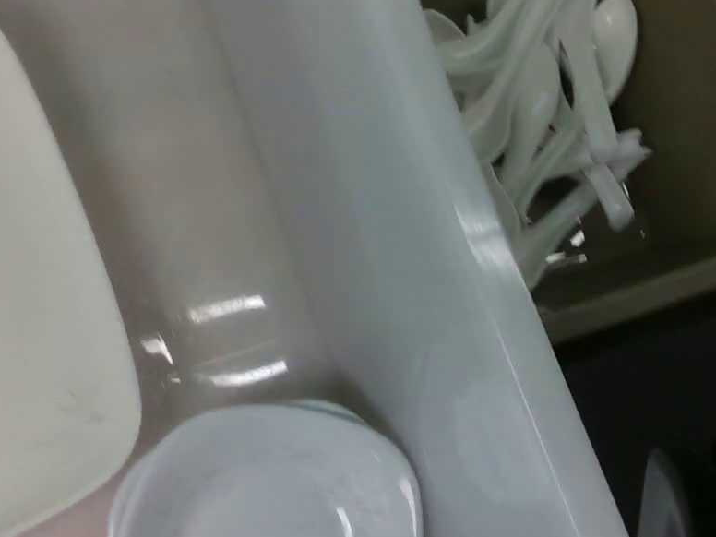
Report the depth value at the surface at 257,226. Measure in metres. 0.415m
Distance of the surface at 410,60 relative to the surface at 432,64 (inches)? 0.3in
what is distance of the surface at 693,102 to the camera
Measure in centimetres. 44.8cm
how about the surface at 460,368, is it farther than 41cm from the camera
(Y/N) N
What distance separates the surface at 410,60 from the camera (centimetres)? 29.5cm
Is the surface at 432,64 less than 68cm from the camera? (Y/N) Y
